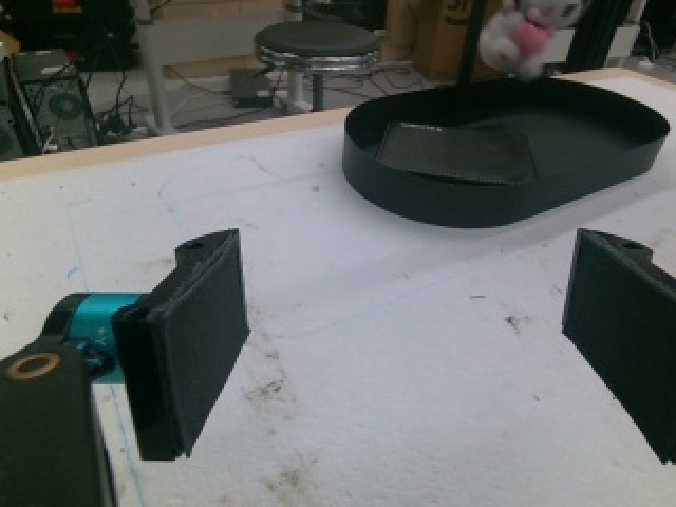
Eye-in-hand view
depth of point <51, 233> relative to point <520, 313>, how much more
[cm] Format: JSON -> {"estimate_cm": 3.7}
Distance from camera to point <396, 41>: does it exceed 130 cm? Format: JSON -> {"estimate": true}
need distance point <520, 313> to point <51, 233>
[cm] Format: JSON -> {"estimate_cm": 25.6}
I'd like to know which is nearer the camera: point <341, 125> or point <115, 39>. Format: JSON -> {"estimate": "point <341, 125>"}
